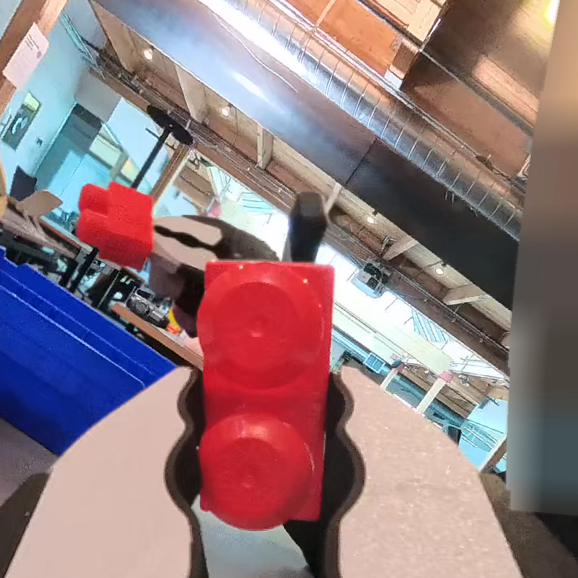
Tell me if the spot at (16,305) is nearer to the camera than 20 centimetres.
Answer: no
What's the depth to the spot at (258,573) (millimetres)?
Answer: 452
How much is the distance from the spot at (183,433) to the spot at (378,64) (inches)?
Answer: 185.1
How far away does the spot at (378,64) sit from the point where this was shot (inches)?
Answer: 176.0
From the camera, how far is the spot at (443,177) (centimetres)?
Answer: 411.0
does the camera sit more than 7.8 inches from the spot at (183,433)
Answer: no
